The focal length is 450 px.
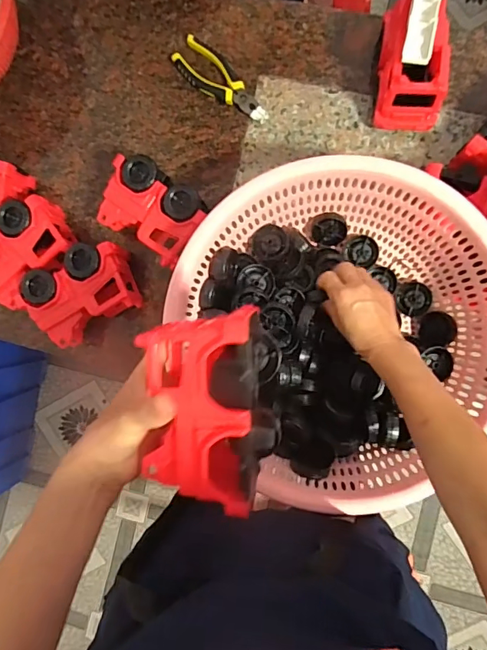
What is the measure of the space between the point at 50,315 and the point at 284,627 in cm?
48.4

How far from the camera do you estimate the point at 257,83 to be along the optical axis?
66.7 cm

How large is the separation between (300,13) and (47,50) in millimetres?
395

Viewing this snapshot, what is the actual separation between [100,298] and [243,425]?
1.176 ft

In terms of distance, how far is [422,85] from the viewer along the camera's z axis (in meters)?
0.546

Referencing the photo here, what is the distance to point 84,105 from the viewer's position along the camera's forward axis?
700 mm

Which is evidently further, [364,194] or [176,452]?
[364,194]

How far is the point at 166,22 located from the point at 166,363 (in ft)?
1.960

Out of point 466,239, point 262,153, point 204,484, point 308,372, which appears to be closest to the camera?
point 204,484

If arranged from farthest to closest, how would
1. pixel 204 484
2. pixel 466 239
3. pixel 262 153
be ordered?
pixel 262 153 > pixel 466 239 > pixel 204 484

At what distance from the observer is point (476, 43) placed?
2.087 ft

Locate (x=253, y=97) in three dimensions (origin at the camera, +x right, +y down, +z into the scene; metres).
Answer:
(0.014, -0.331, 0.662)

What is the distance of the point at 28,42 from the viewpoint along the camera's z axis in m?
0.714

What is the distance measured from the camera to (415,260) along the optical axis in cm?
61.1

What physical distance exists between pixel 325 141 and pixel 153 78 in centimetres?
27.7

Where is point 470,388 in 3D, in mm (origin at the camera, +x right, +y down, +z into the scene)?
(270, 76, 540)

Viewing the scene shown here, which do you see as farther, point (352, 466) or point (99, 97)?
point (99, 97)

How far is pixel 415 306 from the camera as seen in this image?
609 millimetres

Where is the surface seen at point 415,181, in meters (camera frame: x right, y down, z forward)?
(0.195, -0.162, 0.514)

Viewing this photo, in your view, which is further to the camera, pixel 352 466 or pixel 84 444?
pixel 352 466

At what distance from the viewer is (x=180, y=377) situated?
33.9 centimetres

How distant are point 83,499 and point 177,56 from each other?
2.026 feet

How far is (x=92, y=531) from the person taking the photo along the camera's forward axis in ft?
1.198
